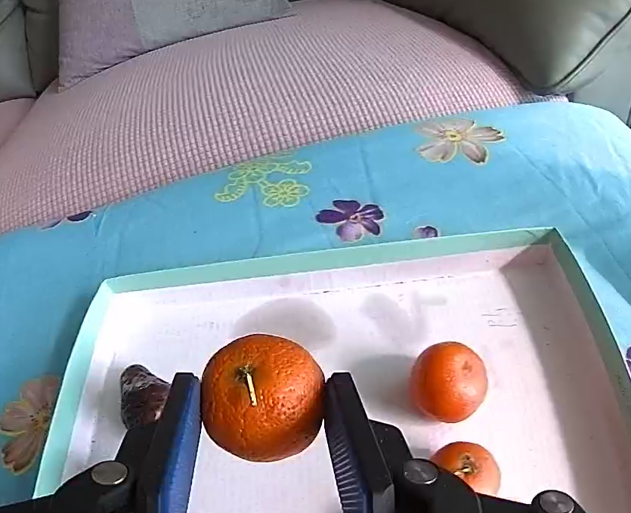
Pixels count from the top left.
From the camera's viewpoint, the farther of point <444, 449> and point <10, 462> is point <10, 462>.
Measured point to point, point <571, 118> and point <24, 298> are 52.0 centimeters apart.
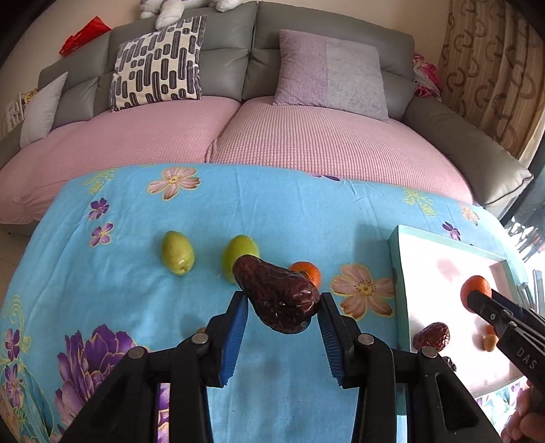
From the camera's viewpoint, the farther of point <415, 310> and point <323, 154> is point <323, 154>.
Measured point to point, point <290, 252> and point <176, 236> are 12.9 centimeters apart.
